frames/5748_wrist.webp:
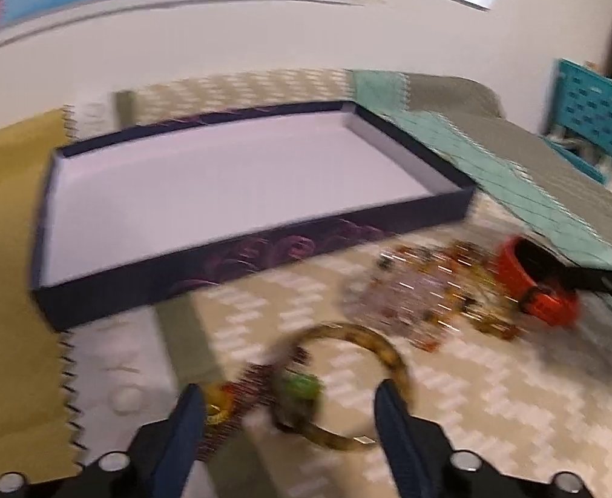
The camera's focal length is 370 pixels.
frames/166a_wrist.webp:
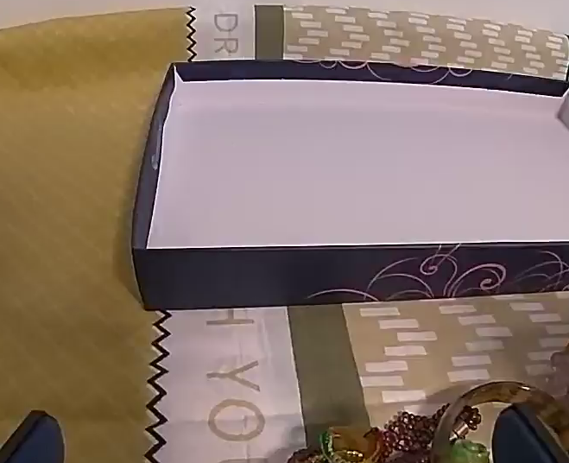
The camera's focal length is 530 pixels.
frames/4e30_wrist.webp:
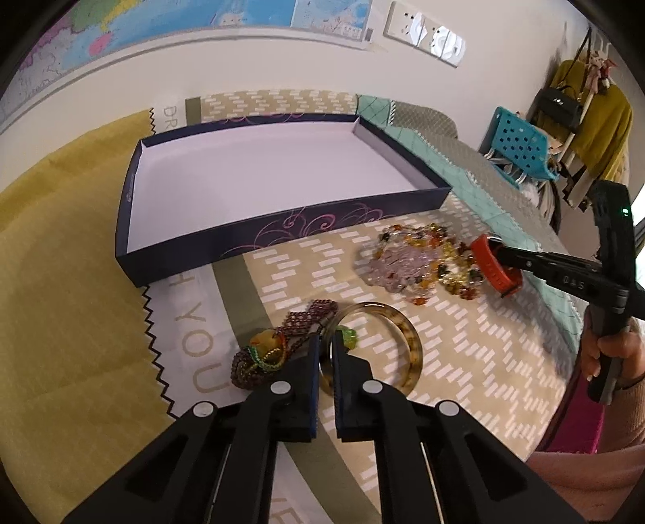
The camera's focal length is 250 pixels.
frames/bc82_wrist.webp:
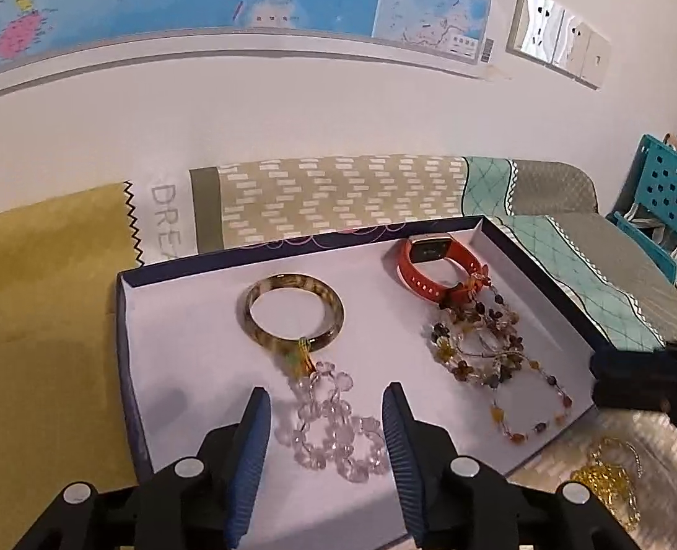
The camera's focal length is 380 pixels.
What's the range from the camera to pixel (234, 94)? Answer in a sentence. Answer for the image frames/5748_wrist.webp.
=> Looking through the camera, pixel (234, 94) is about 39.4 cm away.
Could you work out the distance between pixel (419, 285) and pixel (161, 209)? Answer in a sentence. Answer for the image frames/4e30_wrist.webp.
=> The direct distance between pixel (419, 285) and pixel (161, 209) works out to 21.8 cm.
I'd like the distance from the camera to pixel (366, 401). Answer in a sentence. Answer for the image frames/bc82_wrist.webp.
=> Relative to the camera, pixel (366, 401) sits at a depth of 19.8 cm.
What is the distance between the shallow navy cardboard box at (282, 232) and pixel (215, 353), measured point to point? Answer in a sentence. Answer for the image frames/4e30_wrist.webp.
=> The direct distance between the shallow navy cardboard box at (282, 232) and pixel (215, 353) works out to 9.0 cm.
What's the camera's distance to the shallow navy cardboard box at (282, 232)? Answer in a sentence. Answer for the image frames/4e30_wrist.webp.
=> The distance between the lens and the shallow navy cardboard box at (282, 232) is 16.5 cm.
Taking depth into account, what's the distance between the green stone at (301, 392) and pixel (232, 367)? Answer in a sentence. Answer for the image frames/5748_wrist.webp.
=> From the green stone at (301, 392) to pixel (232, 367) it is 3.5 cm.
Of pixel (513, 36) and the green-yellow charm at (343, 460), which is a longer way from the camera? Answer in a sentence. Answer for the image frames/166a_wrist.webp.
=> Ranking pixel (513, 36) and the green-yellow charm at (343, 460) by depth, the farther comes out as pixel (513, 36).
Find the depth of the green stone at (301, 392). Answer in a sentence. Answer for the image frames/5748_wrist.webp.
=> Seen from the camera, the green stone at (301, 392) lies at a depth of 14.2 cm.
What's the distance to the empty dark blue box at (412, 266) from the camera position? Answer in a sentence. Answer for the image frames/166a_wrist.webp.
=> As far as I can tell, the empty dark blue box at (412, 266) is 20.3 cm from the camera.
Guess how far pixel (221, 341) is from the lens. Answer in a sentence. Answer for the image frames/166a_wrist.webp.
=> Relative to the camera, pixel (221, 341) sits at a depth of 19.6 cm.
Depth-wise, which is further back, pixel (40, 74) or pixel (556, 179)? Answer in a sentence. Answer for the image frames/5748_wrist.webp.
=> Of pixel (40, 74) and pixel (556, 179), the one with the larger depth is pixel (556, 179).
